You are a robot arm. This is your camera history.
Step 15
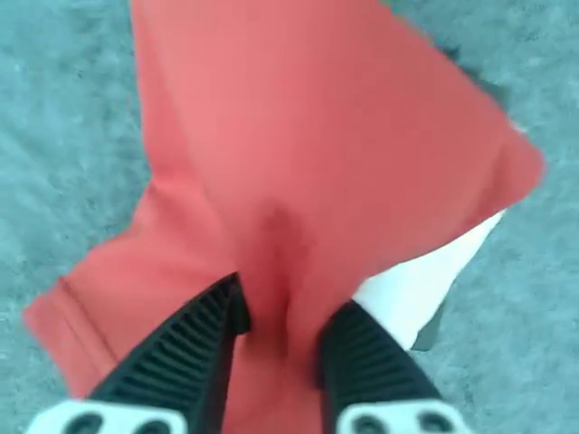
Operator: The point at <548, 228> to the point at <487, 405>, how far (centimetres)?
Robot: 13.1 cm
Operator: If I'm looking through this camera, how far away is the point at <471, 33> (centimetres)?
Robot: 24.6 cm
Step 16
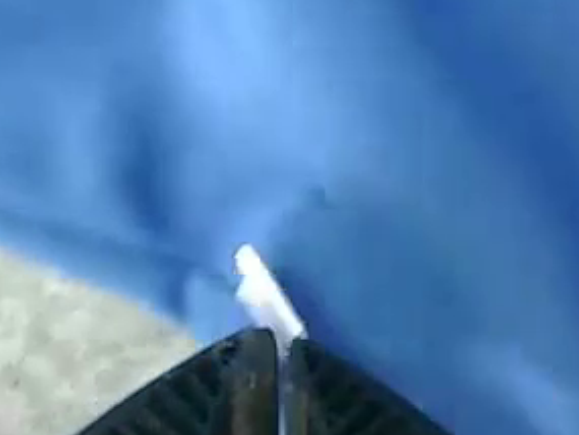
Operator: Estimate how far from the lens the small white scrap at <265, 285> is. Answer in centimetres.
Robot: 13.6 cm
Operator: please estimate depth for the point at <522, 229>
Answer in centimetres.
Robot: 12.2 cm
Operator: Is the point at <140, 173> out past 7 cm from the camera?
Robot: Yes
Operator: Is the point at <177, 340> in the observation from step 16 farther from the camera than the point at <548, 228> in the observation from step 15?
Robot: No
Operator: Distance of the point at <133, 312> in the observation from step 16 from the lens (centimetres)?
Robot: 16.6 cm
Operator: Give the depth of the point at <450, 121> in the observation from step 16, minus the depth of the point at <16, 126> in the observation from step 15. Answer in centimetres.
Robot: -9.5 cm
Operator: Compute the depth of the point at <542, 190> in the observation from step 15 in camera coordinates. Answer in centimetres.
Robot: 27.2 cm
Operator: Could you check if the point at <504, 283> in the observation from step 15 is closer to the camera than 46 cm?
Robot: Yes
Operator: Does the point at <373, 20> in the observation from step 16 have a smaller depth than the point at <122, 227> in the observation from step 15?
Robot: Yes
